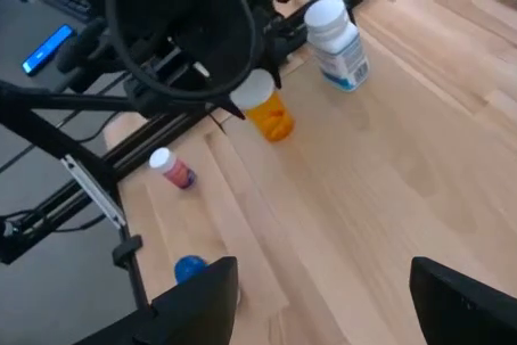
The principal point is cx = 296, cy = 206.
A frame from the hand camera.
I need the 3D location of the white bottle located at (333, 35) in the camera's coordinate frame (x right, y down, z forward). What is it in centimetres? (3.9, -16.0, 34.4)
